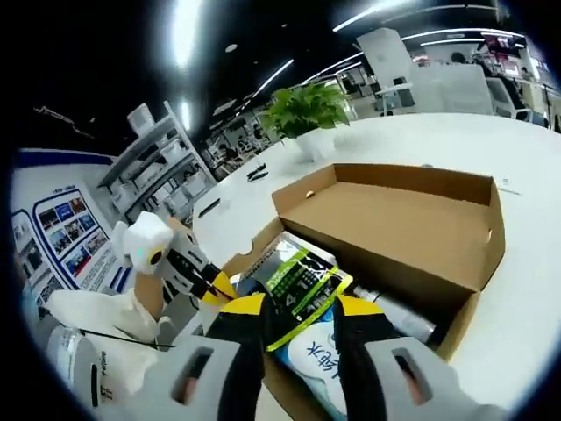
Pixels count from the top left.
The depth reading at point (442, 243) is 13.5cm.
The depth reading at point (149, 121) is 151.6cm.
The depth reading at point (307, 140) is 68.1cm.
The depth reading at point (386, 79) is 367.1cm.
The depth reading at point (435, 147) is 39.9cm.
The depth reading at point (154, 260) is 18.5cm.
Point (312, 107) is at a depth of 59.2cm.
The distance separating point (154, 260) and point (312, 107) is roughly 65.5cm.
